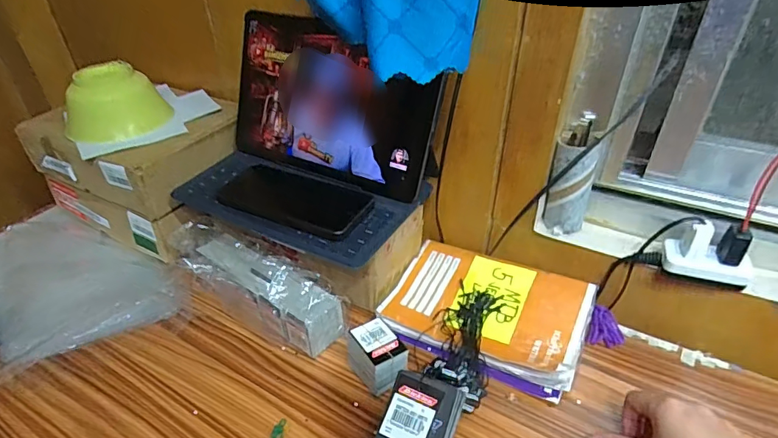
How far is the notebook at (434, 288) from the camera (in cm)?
52.0
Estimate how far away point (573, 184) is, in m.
0.482
